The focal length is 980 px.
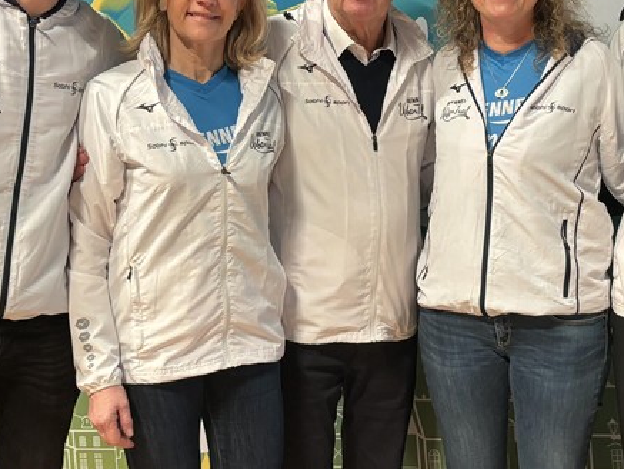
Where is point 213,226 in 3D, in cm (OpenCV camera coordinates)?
(-19, -2, 188)

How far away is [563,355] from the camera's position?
2018 millimetres

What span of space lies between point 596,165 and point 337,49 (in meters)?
0.61

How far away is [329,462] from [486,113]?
84cm

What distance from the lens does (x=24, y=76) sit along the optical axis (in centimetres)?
189

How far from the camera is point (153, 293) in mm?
1885

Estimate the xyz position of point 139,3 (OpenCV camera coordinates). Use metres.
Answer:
(-0.34, -0.46, 1.94)

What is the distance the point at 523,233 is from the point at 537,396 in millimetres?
344

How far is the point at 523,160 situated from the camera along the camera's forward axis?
1.99m

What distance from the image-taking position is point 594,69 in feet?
6.70

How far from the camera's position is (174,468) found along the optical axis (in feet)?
6.34

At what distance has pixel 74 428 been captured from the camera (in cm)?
279

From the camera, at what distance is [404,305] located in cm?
214

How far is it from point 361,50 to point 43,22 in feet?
2.19

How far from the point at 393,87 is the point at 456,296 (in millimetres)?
468

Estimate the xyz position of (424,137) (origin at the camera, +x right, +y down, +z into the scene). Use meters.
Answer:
(0.25, -0.21, 2.15)

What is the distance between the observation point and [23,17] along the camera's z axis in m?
1.90

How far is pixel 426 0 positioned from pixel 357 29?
47 centimetres
